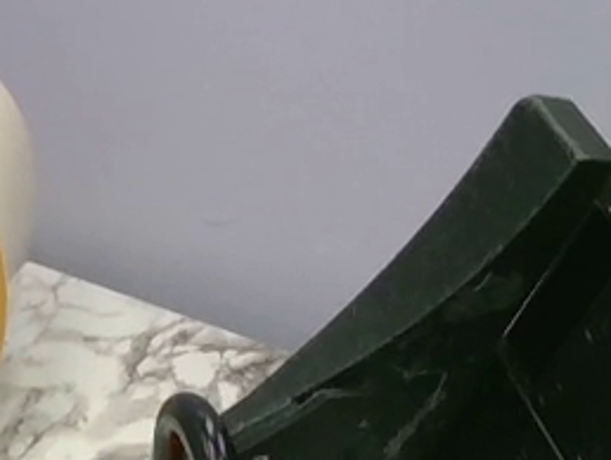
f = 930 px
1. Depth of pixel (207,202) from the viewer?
84.5 cm
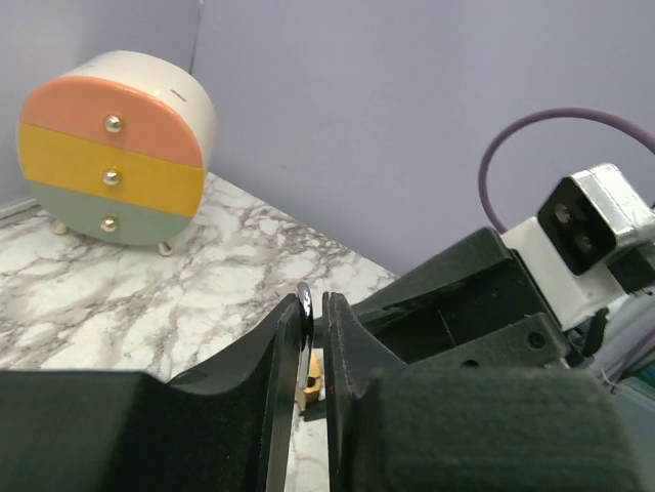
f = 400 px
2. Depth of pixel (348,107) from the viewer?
76.4 cm
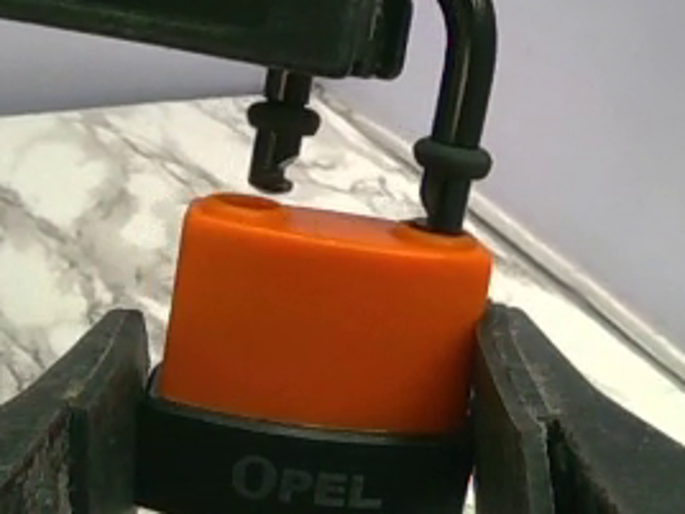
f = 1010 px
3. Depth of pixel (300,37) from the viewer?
13.1 cm
